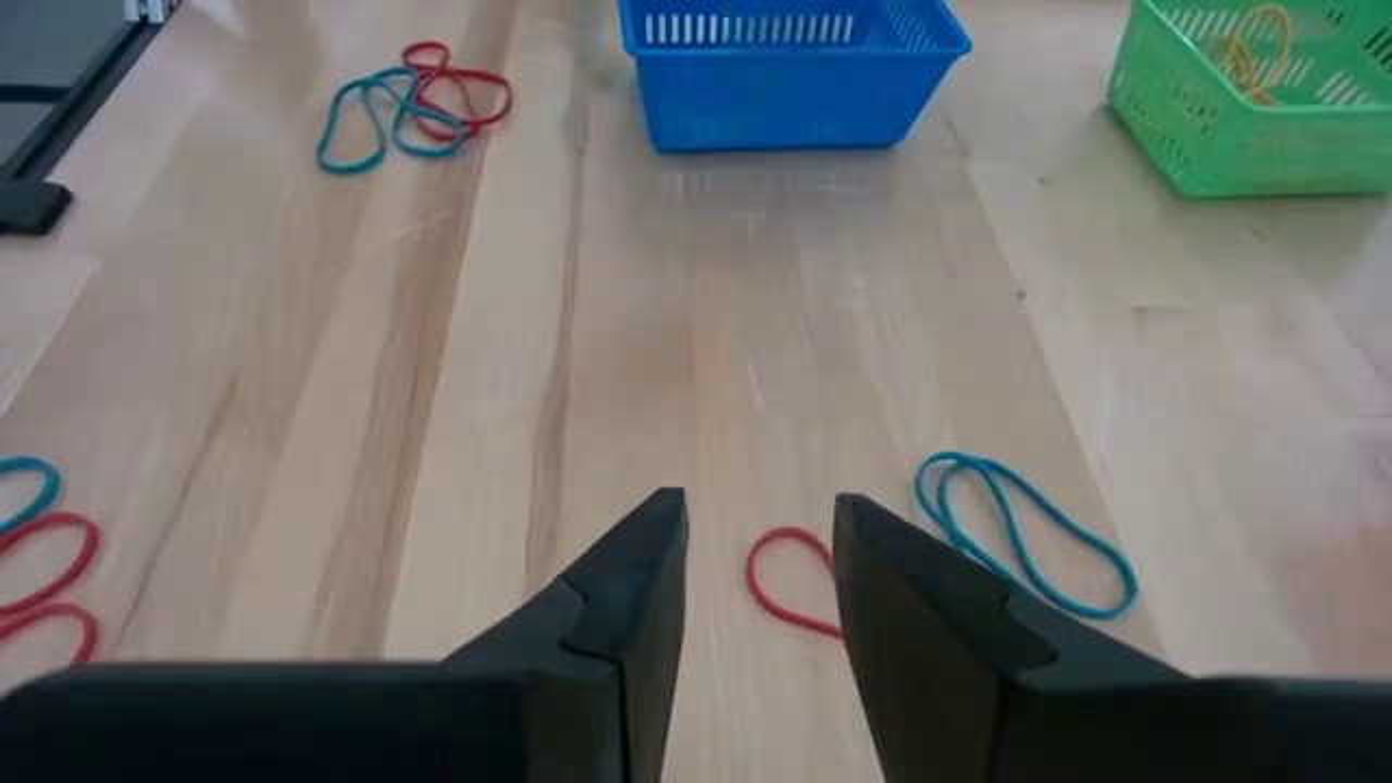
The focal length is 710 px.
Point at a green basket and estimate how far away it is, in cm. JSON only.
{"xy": [1229, 144], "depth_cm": 31.4}
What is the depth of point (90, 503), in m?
0.22
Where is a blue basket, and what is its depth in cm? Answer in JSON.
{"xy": [771, 75], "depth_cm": 30.3}
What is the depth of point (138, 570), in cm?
20.8
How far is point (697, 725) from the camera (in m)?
0.19
